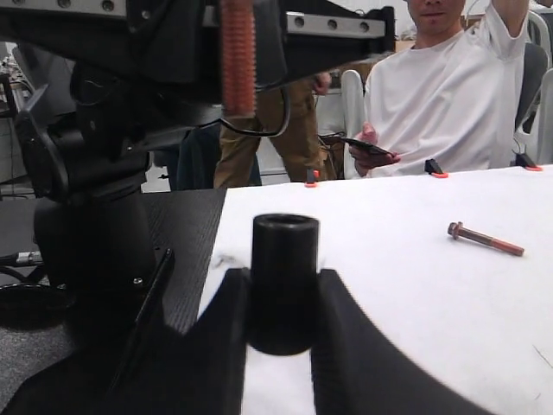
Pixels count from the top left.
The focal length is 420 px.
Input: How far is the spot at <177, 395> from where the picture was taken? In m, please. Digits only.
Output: 0.065
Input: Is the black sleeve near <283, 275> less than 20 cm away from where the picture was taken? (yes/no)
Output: yes
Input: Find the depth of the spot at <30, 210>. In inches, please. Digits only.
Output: 24.5
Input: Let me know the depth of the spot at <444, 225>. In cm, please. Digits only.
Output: 50.4
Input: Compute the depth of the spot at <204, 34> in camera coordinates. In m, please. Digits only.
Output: 0.138
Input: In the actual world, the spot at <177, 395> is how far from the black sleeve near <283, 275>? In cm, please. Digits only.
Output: 4.9
